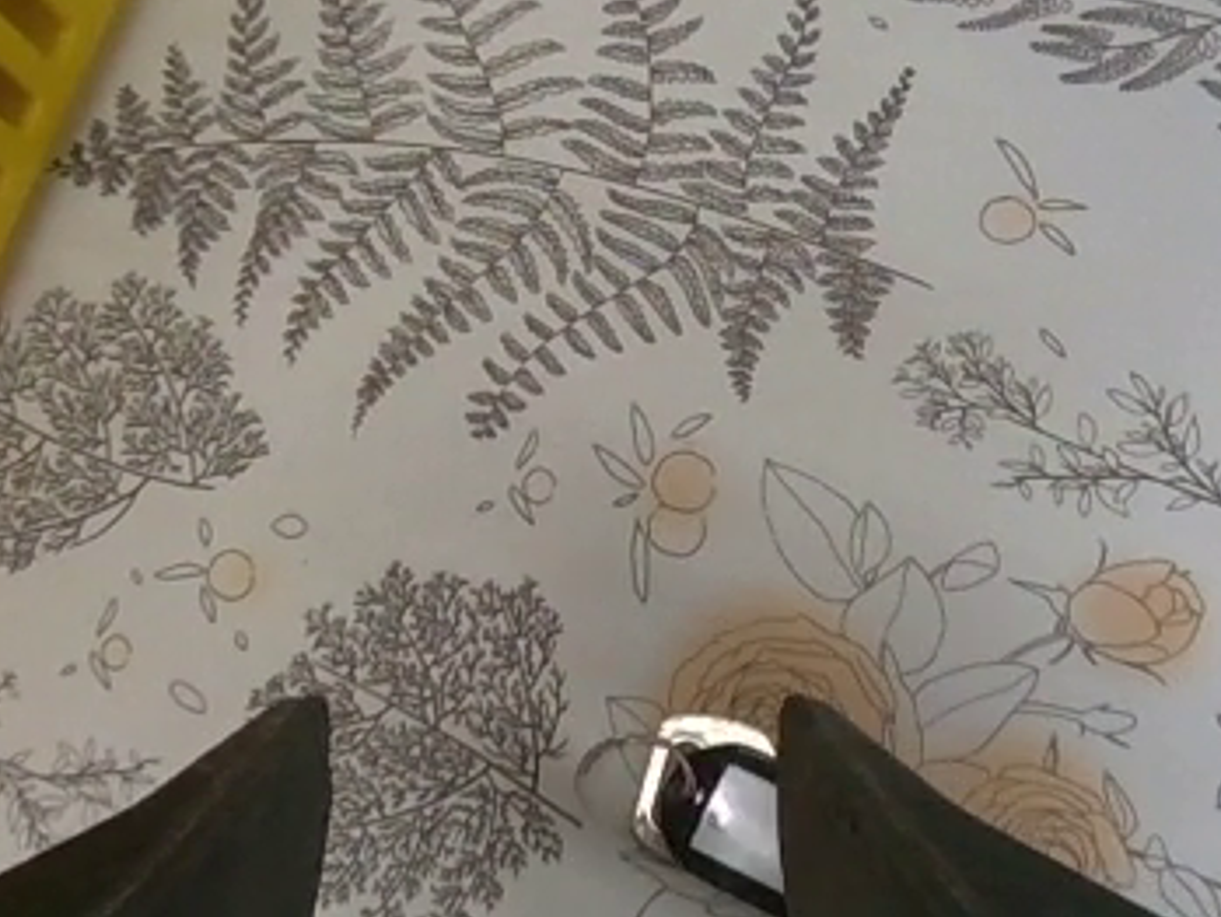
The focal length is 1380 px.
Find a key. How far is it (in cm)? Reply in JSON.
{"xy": [715, 810], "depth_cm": 21.5}
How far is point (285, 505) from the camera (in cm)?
24.2
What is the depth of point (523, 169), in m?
0.241
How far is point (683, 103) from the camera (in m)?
0.236
